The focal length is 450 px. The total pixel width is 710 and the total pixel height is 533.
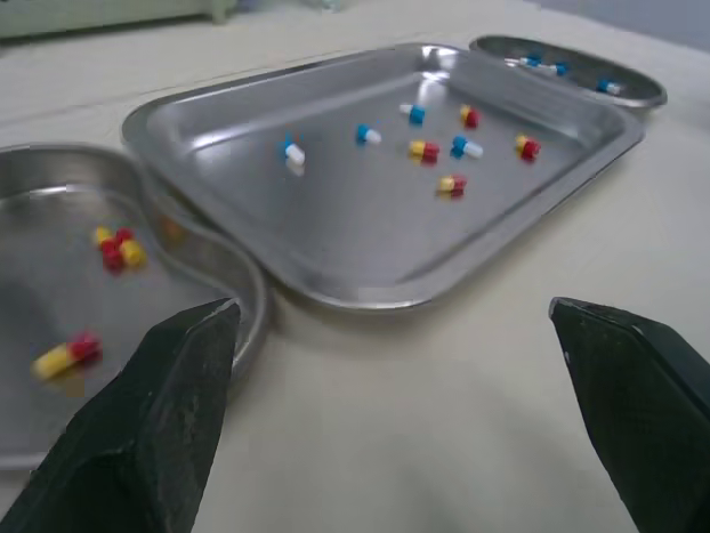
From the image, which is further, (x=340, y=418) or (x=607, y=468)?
(x=340, y=418)

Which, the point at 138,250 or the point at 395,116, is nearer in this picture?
the point at 138,250

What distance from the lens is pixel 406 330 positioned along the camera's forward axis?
0.599 ft

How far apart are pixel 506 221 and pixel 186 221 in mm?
141

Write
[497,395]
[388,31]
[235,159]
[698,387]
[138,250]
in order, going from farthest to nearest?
1. [388,31]
2. [235,159]
3. [138,250]
4. [497,395]
5. [698,387]

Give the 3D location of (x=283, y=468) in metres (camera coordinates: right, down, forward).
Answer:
(-0.022, 0.062, 0.138)

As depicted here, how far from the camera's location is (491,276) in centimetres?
21.3

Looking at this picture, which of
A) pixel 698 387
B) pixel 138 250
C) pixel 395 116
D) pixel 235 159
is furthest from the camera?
pixel 395 116

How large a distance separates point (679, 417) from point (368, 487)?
97 millimetres

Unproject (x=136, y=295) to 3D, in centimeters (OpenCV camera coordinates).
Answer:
(-8.8, 1.1, 18.1)

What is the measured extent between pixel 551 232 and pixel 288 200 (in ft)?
0.474

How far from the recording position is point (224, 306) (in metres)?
0.093

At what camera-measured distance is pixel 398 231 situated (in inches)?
9.16

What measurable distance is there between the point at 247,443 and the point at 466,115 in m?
0.289

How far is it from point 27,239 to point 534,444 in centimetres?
22.3

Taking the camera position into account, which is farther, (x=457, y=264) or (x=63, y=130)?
(x=63, y=130)

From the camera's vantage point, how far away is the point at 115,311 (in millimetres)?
174

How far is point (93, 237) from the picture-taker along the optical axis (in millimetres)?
203

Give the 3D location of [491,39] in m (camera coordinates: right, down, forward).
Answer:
(0.136, -0.227, 0.446)

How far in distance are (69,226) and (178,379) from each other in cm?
17.7

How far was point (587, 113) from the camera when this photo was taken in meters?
0.335

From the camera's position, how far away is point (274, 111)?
0.308m

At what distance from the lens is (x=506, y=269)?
21.8 centimetres
